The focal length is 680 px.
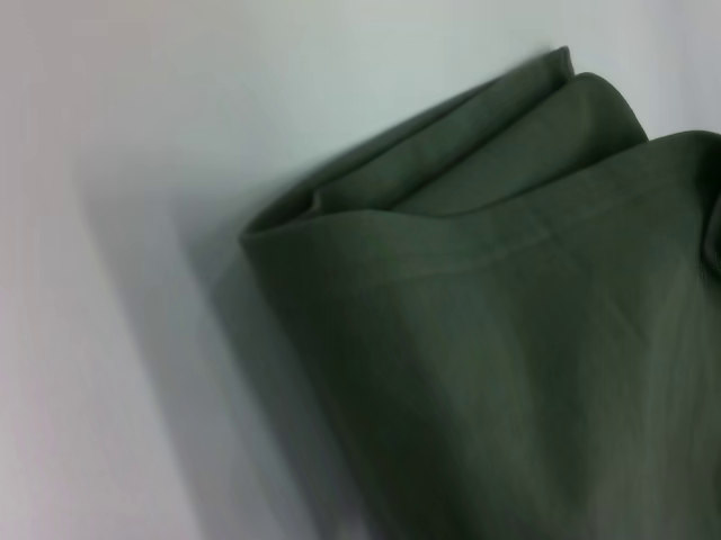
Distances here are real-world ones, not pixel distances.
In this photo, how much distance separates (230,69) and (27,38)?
0.06 meters

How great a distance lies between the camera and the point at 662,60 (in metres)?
0.44

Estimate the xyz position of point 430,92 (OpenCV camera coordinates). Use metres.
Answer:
(0.029, -0.069, 0.260)

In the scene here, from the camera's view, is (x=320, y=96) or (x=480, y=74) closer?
(x=320, y=96)

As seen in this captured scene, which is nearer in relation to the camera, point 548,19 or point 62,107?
point 62,107

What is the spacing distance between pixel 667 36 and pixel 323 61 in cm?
32.6

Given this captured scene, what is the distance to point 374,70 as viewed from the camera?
0.782 ft

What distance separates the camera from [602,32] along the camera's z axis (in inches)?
14.74

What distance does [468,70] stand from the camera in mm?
279

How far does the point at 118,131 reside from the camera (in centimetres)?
16.9

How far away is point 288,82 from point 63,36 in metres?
0.07

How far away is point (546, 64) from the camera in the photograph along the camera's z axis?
1.044 ft

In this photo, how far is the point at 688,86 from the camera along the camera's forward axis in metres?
0.47

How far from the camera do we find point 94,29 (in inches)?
6.58

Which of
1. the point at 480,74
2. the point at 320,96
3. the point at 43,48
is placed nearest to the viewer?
the point at 43,48

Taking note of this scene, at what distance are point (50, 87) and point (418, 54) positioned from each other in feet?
0.47

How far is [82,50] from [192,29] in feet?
0.11

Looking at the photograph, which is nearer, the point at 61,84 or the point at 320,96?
the point at 61,84

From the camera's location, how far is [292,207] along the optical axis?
20.3cm

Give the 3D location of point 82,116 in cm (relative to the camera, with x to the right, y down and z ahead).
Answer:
(-6.4, -3.7, 16.3)

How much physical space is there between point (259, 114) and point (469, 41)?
0.400 ft

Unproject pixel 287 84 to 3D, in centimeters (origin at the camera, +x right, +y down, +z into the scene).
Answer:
(-2.0, -5.8, 20.9)

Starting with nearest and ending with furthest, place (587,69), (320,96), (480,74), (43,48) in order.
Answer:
1. (43,48)
2. (320,96)
3. (480,74)
4. (587,69)
